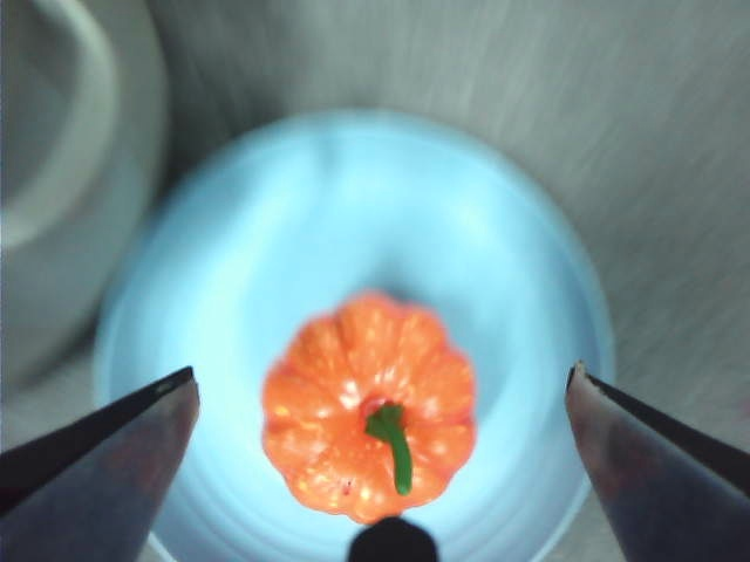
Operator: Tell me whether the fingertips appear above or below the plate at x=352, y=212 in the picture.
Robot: Below
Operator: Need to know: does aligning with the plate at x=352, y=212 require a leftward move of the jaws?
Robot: Yes
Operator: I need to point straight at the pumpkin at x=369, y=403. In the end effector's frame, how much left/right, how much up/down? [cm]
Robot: 0.5 cm left; 2.9 cm down
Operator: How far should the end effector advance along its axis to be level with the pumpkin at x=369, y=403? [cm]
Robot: 3.2 cm
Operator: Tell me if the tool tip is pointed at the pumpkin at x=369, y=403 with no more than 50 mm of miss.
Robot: Yes
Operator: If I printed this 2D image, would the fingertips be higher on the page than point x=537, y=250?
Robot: No
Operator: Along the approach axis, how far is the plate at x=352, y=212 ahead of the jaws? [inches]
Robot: 4.7 in
